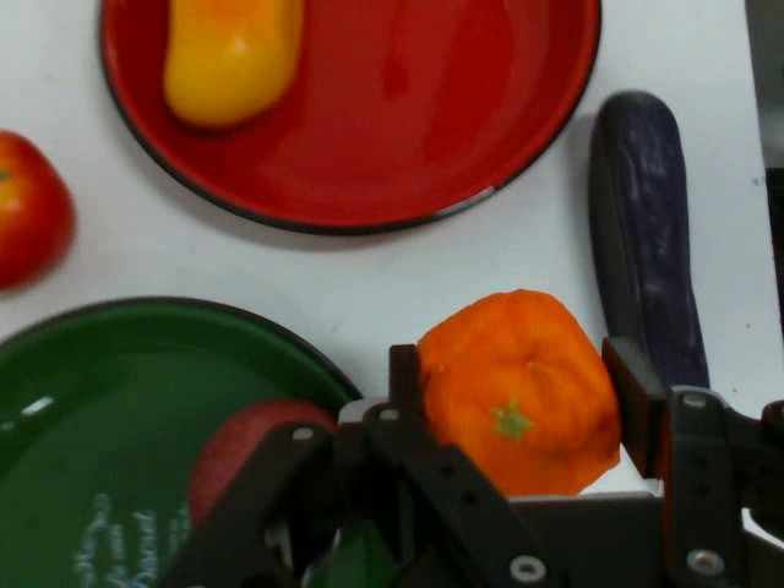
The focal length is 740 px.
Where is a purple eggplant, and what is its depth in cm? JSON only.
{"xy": [638, 207], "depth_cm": 32.3}
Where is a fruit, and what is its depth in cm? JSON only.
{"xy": [233, 52], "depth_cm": 33.0}
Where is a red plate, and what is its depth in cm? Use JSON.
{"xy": [420, 103], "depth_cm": 36.8}
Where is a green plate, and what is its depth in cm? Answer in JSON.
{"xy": [115, 388], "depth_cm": 31.9}
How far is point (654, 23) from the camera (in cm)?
39.0
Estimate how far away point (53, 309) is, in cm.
34.0
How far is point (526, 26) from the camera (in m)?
0.379
